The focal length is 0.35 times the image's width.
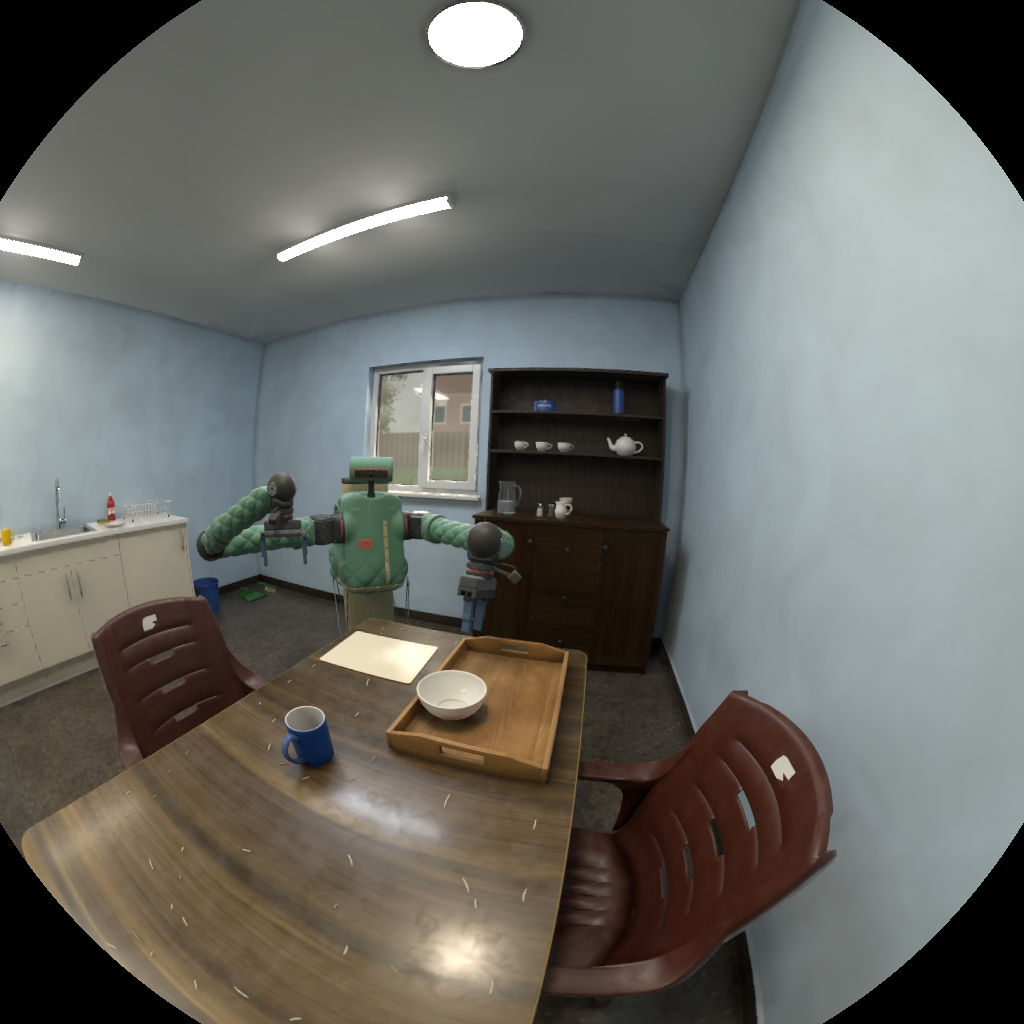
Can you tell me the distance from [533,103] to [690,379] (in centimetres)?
189.5

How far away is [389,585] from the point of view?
5.231 ft

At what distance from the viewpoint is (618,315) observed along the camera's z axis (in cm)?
231.4

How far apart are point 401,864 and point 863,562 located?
1045 mm

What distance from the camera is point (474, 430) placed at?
2.70 metres

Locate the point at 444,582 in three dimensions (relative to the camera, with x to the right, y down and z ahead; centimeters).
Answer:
(-54.1, 56.5, 282.4)

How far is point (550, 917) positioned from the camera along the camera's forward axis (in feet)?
0.80

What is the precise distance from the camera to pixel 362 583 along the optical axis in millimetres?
1517

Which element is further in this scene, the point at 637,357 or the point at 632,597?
the point at 637,357

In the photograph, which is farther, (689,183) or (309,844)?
(689,183)

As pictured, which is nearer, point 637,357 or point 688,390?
point 688,390

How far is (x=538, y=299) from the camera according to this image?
7.953 ft

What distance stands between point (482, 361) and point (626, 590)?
1.98m

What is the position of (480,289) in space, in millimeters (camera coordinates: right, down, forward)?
(-236, -1670, 2350)

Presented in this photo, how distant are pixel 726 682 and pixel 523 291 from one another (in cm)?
276.1

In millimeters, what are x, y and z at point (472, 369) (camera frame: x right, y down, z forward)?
(-308, -1111, 2656)

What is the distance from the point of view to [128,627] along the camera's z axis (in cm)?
53.7

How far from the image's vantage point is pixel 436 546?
280.4 cm

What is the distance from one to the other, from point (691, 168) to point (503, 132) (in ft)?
2.61

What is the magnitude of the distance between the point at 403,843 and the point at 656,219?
2399mm

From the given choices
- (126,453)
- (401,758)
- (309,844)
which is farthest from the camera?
(126,453)

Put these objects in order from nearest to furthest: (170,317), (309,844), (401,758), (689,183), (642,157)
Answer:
1. (309,844)
2. (401,758)
3. (642,157)
4. (689,183)
5. (170,317)

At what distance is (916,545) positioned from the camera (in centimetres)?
36.5
